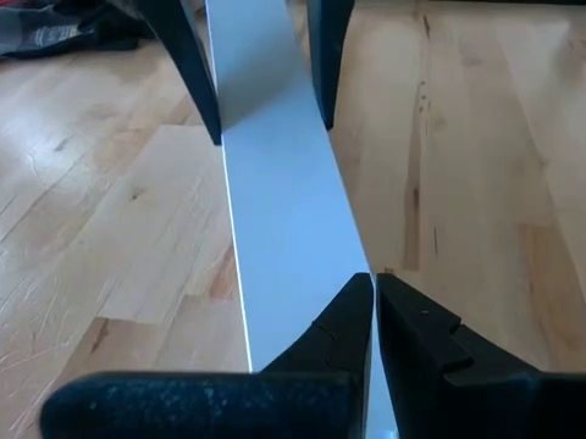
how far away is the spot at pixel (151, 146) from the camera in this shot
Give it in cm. roughly 33.3 centimetres
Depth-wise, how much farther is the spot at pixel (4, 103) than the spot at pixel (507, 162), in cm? roughly 12.5 centimetres
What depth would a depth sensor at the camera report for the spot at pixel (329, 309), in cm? roughly 8.0 centimetres
